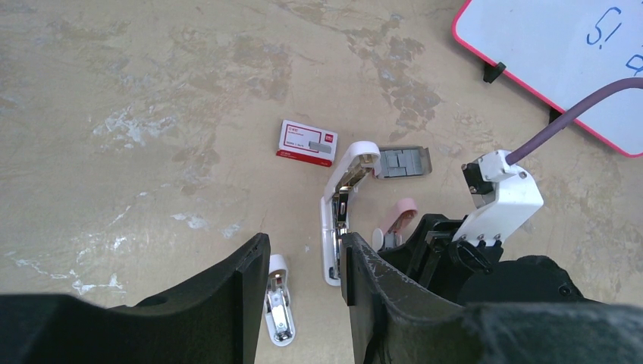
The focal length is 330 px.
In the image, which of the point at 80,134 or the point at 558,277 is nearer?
the point at 558,277

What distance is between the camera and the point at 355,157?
297 millimetres

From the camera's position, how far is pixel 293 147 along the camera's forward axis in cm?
37.8

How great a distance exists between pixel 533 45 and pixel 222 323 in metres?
0.566

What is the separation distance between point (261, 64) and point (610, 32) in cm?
48.9

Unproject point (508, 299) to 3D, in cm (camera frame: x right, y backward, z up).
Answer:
(9.3, -16.4, -5.8)

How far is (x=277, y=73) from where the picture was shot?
0.406 meters

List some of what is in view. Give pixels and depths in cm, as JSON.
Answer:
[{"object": "open white stapler", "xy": [337, 212], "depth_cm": 36.0}, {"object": "small white stapler", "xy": [277, 307], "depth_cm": 33.7}]

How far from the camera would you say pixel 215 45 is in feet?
1.272

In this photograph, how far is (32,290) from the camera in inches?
11.38

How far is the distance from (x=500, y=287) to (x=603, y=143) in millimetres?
597

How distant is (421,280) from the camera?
27.2cm

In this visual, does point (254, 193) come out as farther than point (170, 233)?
Yes

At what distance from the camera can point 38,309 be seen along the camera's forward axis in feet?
0.105

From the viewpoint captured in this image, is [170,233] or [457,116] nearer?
[170,233]

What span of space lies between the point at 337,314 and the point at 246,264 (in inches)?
11.84

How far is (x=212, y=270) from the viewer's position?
0.319ft

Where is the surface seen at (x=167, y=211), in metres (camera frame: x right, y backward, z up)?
(-0.165, -0.337, -0.027)
